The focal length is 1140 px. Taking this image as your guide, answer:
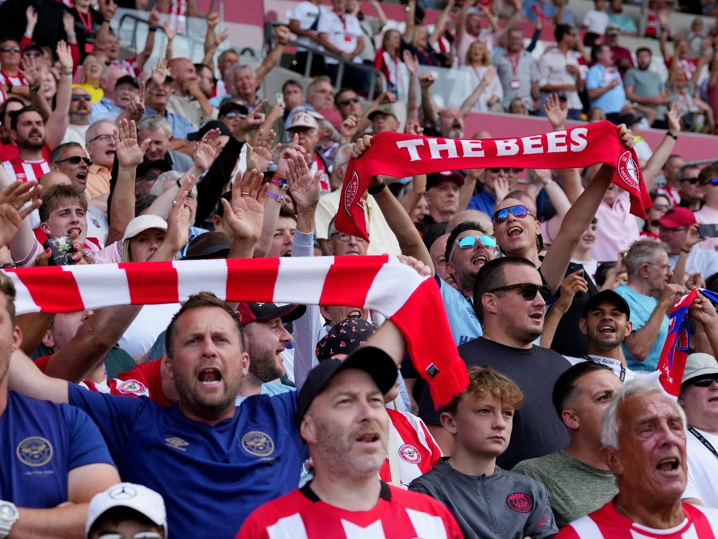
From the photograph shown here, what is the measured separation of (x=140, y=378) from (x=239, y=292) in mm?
596

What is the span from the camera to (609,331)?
20.5 ft

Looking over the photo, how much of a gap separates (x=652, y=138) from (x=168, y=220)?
11.2 m

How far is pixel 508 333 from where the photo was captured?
5.67 metres

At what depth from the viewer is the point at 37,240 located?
663cm

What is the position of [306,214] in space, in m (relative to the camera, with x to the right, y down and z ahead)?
(-0.26, -0.28, 5.75)

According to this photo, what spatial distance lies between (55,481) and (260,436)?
0.73 metres

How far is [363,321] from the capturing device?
5.43 meters

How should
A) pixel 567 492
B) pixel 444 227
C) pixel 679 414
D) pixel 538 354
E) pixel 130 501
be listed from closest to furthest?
pixel 130 501, pixel 679 414, pixel 567 492, pixel 538 354, pixel 444 227

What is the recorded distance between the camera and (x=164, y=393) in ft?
14.9

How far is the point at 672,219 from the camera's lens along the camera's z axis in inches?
388

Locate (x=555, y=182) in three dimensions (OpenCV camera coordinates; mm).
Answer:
(1787, -796, 10324)

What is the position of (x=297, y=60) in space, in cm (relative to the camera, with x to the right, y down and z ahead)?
(-77, -261, 1424)

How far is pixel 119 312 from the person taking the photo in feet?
14.4

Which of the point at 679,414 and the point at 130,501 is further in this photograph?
the point at 679,414

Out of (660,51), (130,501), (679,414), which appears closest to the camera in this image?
(130,501)

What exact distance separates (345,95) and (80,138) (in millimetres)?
2814

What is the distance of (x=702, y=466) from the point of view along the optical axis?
17.6 ft

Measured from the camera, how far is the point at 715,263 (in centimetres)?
964

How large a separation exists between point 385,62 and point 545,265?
802 centimetres

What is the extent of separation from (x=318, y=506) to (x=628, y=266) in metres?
4.92

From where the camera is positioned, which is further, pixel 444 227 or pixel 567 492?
pixel 444 227

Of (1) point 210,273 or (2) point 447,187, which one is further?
(2) point 447,187
